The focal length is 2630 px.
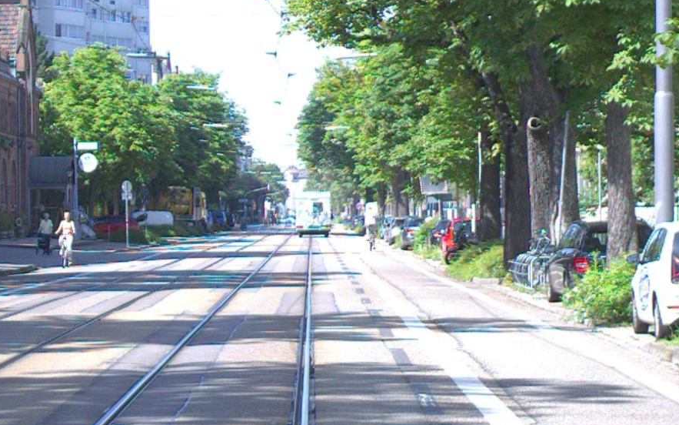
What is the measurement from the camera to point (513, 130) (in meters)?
73.0

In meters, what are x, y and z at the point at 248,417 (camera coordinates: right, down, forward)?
(-0.68, 1.52, 19.61)

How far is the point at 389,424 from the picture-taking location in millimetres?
18981

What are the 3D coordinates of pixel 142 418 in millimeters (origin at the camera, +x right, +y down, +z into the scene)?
(-1477, 1533, 19778)

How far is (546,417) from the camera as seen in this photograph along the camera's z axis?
20.1 meters

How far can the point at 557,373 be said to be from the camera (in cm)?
2522

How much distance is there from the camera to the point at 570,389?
75.8 ft

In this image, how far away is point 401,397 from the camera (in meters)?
21.6

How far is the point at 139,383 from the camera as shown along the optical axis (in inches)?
923

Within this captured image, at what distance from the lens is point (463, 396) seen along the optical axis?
22.0 m

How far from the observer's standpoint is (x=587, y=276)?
44.6 m

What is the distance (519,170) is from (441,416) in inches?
2109

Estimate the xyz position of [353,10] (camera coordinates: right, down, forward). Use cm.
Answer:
(34, -493, 6490)
